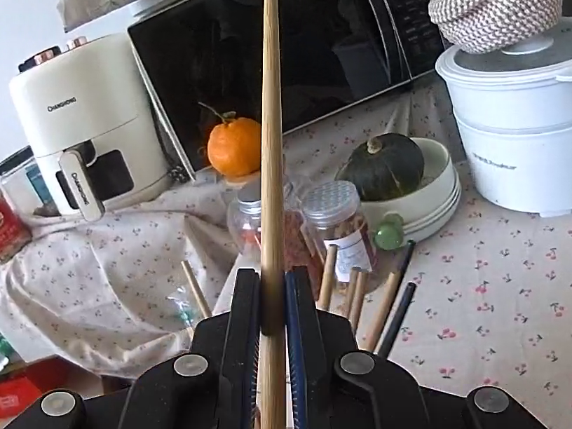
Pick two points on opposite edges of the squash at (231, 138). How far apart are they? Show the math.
Actual size ≈ 8.2 cm
Opposite edges: (231, 113), (231, 177)
Size in the image = 177 − 113 = 64 px
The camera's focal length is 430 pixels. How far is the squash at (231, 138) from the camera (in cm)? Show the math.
Distance from the camera = focal length × actual size ÷ size in the image = 430 × 8.2 ÷ 64 = 55.1 cm
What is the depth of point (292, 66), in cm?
61.9
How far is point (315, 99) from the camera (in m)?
0.644
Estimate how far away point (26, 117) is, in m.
0.641
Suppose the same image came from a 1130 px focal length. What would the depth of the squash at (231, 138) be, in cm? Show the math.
Distance from the camera = focal length × actual size ÷ size in the image = 1130 × 8.2 ÷ 64 = 144.8 cm
